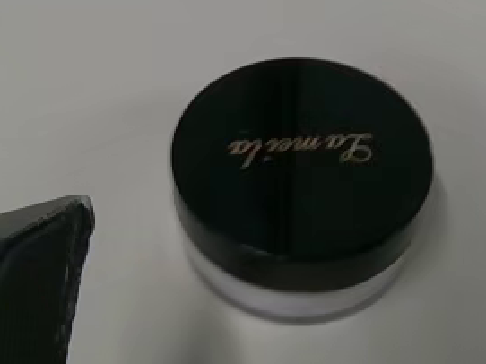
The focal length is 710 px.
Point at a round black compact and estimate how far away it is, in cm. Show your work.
Position in the image: (300, 158)
Endpoints: (248, 309), (338, 63)
Span in the image = sqrt((338 - 248)^2 + (309 - 63)^2) = 262 px
Physical span: about 6.0 cm
Depth = focal length * physical span / span in the image = 710 * 6.0 / 262 = 16.3 cm
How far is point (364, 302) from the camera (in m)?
0.155
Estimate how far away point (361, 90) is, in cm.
16.1
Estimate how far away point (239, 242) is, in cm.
13.7
